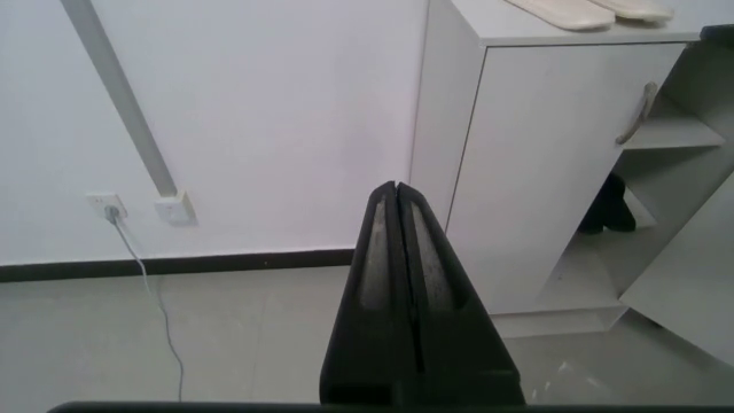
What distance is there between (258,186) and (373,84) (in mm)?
386

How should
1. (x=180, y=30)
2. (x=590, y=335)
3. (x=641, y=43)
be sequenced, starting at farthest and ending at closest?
(x=590, y=335) > (x=180, y=30) > (x=641, y=43)

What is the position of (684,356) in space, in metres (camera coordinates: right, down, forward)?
(0.913, 0.411, 1.047)

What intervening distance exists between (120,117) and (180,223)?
0.32 meters

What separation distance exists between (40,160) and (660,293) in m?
1.46

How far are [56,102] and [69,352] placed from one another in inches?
25.53

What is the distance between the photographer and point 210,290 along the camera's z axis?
1100 mm

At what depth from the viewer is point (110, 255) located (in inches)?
41.87

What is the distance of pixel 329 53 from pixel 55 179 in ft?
2.32

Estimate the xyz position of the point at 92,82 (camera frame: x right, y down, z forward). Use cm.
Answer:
(-52.9, -25.3, 72.7)

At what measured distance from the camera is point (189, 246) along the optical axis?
3.517ft

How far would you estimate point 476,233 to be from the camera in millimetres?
702

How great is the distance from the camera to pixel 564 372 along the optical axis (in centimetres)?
100.6

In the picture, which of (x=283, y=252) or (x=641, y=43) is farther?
(x=283, y=252)

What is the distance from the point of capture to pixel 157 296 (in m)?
1.08

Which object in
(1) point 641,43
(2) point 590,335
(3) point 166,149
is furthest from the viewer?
(2) point 590,335

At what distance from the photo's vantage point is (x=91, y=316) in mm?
1037

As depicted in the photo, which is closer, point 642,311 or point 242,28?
point 242,28

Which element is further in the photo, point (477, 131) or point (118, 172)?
point (118, 172)

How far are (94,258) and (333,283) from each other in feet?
2.25

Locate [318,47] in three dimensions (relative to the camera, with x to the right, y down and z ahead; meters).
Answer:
(-0.088, -0.321, 0.731)

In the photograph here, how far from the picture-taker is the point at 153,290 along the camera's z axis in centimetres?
109.2

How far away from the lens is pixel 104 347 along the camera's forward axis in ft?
3.23
